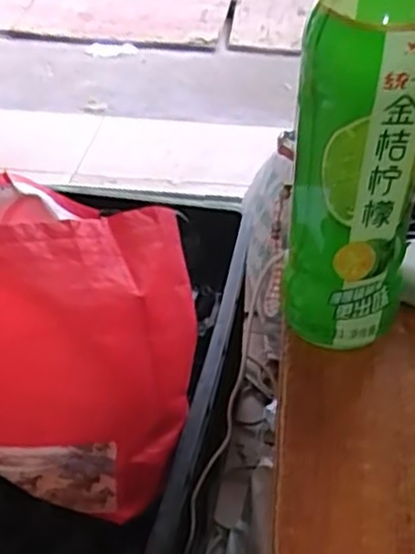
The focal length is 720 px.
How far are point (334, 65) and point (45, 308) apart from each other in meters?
0.387

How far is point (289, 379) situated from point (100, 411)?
319mm

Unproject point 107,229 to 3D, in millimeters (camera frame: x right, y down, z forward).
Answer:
(-92, -43, 675)

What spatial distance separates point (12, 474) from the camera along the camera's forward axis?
65.3 centimetres

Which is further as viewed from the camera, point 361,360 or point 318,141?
point 361,360

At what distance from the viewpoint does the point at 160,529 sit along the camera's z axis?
644 mm

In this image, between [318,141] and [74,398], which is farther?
[74,398]

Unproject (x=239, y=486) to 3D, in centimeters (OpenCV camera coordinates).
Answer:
(4.7, 30.8, 104.0)

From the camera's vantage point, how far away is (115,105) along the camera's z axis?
2.100 metres

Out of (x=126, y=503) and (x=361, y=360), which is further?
(x=126, y=503)

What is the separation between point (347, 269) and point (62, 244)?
1.152ft

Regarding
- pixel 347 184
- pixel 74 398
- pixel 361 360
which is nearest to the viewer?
pixel 347 184

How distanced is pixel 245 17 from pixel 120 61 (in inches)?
23.44

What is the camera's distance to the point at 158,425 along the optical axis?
2.238 feet

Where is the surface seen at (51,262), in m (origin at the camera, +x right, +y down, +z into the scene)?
(-0.134, -0.011, 0.630)

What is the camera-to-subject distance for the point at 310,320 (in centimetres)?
37.8

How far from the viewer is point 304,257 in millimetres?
361

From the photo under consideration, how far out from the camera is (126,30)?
2425mm

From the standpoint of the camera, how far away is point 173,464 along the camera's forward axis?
2.278 ft

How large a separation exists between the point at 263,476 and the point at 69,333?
31.3cm

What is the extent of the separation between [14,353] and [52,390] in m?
0.047

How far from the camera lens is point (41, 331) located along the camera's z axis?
623mm

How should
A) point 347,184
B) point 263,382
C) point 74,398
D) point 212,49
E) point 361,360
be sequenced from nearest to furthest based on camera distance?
1. point 347,184
2. point 361,360
3. point 74,398
4. point 263,382
5. point 212,49
